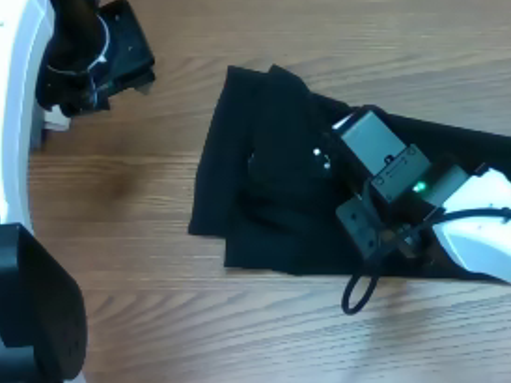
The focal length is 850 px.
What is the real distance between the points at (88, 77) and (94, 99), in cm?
2.9
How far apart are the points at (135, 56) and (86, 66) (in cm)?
4.3
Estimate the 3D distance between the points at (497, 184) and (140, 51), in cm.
32.2
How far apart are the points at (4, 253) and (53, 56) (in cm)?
26.2
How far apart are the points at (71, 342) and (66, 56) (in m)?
0.256
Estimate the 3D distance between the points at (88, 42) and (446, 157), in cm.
29.5
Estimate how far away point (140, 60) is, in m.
0.714
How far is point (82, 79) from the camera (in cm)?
70.6
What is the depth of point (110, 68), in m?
0.715
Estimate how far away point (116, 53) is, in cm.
71.7
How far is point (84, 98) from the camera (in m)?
0.720
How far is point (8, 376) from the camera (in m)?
0.493
